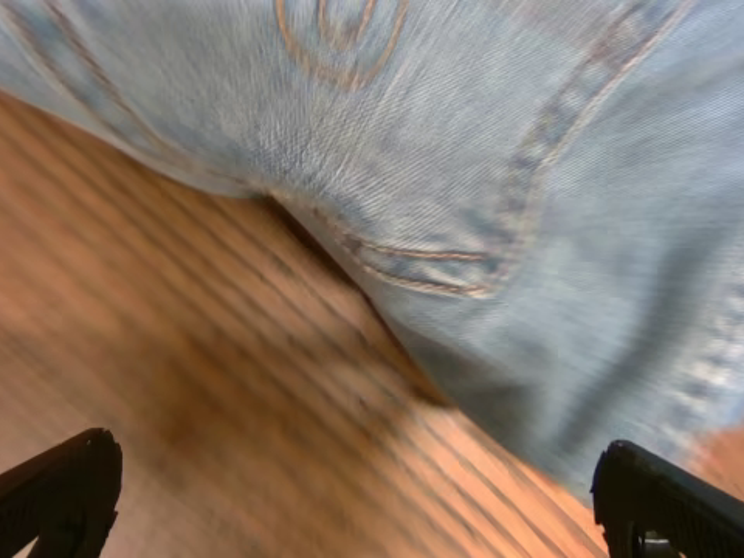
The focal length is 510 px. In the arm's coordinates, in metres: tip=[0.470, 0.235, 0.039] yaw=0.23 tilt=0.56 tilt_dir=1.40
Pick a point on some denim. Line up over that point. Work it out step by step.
Denim: at (557, 165)
Where the gripper would land: (318, 412)
Error right in the picture ≈ 0.076 m
Error up in the picture ≈ 0.076 m
Picture right, in the arm's axes = (cos(yaw), sin(yaw)) = (cos(0.23), sin(0.23)) = (0.974, 0.228)
Picture up, in the arm's axes = (-sin(yaw), cos(yaw)) = (-0.228, 0.974)
Move = error right · picture right + error up · picture up = 0.076 · (0.974, 0.228) + 0.076 · (-0.228, 0.974) = (0.057, 0.091) m
Goal = tip + move = (0.470, 0.235) + (0.057, 0.091) = (0.527, 0.326) m
Length of the move = √(0.057² + 0.091²) = 0.107 m
Already lined up (within 0.02 m)? 0.107 ≥ 0.02, so no
